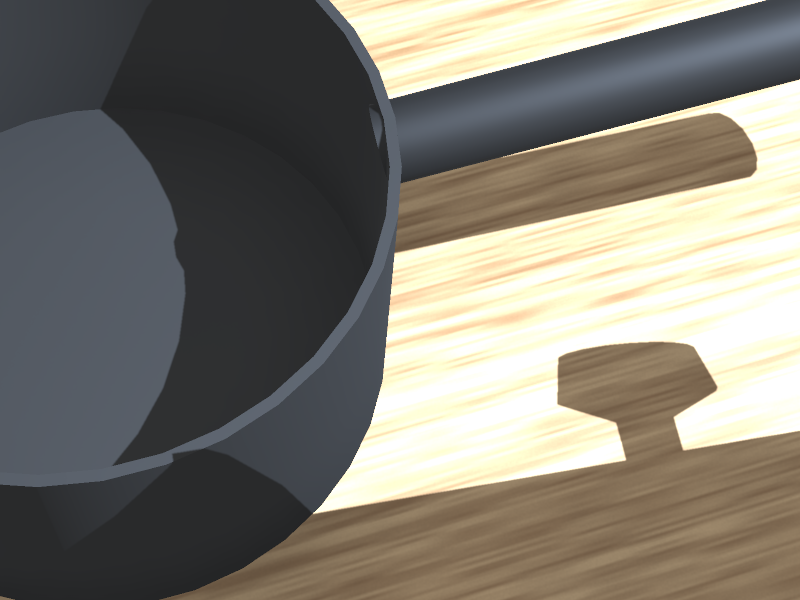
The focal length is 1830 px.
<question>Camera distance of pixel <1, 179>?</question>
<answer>roughly 56.1 cm</answer>
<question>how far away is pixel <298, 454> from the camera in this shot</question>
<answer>roughly 46.7 cm</answer>
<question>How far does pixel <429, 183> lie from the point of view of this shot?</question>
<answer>roughly 56.9 cm</answer>
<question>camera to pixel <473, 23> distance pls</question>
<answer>roughly 59.8 cm</answer>
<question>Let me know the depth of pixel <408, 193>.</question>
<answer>roughly 56.7 cm</answer>
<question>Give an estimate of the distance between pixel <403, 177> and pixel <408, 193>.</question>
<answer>roughly 9.5 cm</answer>
